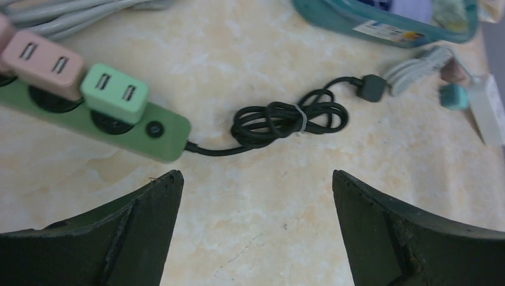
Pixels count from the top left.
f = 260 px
If this photo were printed across a two-page spread, which page would the pink plug at 46,65 be on, left or right? Answer: Left.
Would packing the green plug at 114,92 away shrink the tally of items right of the gripper in the camera's view? Answer: No.
If someone wants the gripper to touch the pink plug at 46,65, which way, right or left, should they move it in the camera's view? Answer: Left.
